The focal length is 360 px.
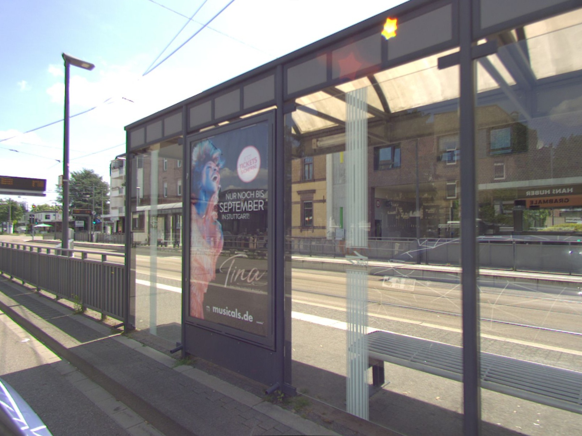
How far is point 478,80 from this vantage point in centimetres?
183

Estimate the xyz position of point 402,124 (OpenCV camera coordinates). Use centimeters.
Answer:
(126, -102, 406)

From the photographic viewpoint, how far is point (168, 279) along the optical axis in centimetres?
1189

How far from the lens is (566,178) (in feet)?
59.5

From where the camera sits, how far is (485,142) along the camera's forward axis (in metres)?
1.83

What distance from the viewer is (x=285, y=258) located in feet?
53.2

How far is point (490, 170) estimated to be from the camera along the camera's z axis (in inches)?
71.6

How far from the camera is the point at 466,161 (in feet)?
6.25

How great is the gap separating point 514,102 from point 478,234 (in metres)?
2.18

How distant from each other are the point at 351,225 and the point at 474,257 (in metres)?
0.78

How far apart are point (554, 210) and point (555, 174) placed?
16.2m

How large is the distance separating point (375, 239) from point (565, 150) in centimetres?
2109

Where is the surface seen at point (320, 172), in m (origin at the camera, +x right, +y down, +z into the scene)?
(0.21, -0.31, 2.56)

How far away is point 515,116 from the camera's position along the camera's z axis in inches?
129

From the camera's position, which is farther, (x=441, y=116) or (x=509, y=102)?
(x=441, y=116)

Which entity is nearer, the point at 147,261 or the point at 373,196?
the point at 373,196

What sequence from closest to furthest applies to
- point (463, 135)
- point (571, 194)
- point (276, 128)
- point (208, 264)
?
point (463, 135)
point (276, 128)
point (208, 264)
point (571, 194)

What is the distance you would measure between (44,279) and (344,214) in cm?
741

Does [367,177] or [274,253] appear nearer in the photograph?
[367,177]

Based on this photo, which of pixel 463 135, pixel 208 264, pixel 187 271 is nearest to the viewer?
pixel 463 135

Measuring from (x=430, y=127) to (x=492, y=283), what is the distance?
763 centimetres

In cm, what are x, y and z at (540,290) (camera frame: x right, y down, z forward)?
(625, 177, 900)

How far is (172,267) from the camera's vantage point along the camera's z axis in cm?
1609
